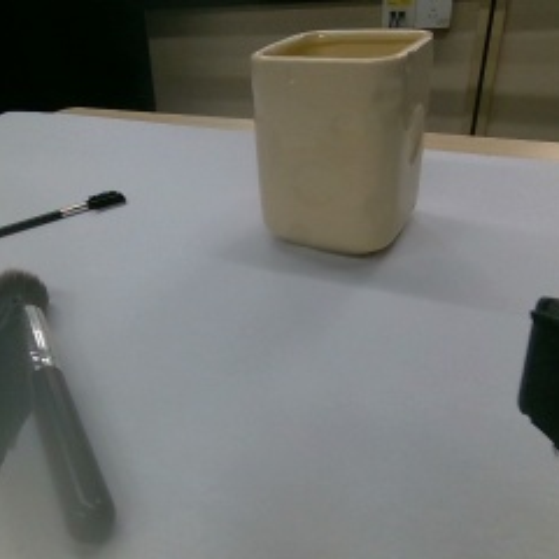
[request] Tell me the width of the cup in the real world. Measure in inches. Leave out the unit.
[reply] 3.5
